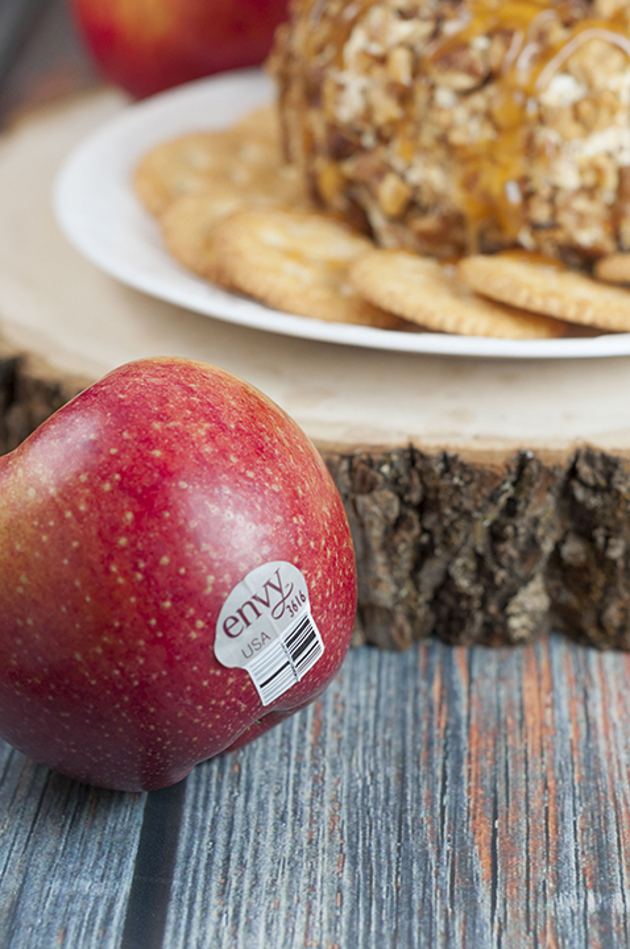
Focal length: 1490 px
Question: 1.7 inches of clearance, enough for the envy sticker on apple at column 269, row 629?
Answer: Yes

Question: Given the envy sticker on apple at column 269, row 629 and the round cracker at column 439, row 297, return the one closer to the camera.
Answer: envy sticker on apple

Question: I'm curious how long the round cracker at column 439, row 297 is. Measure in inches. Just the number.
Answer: 1.9

